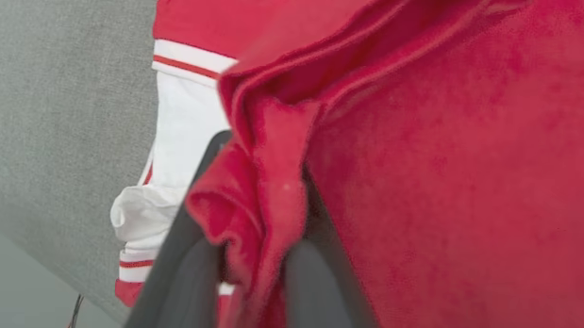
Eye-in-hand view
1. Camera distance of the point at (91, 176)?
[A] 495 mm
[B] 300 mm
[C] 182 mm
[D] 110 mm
B
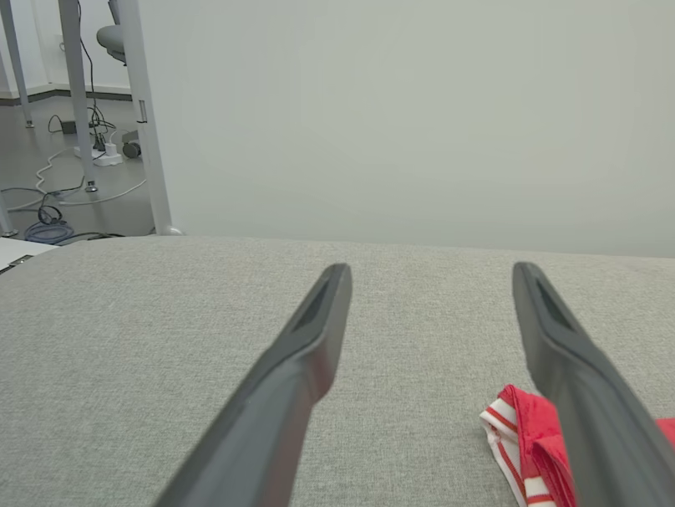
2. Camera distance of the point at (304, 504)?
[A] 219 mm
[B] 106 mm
A
